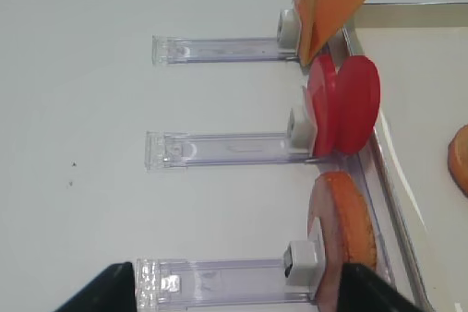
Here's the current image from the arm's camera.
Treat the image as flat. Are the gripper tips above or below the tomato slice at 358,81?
Below.
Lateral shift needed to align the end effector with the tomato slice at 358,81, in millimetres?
Right by 98 millimetres.
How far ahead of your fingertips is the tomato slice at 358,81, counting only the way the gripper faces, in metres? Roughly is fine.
0.25 metres.
